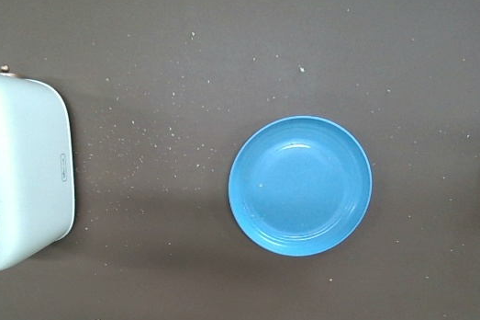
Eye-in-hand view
From this photo, how wide is the blue plate at [300, 186]?
(A) 100 mm
(B) 395 mm
(C) 198 mm
(D) 50 mm
Answer:
C
The white toaster at [20, 162] vs the blue plate at [300, 186], which is nearer the lens?
(A) the white toaster
(B) the blue plate
Answer:
A
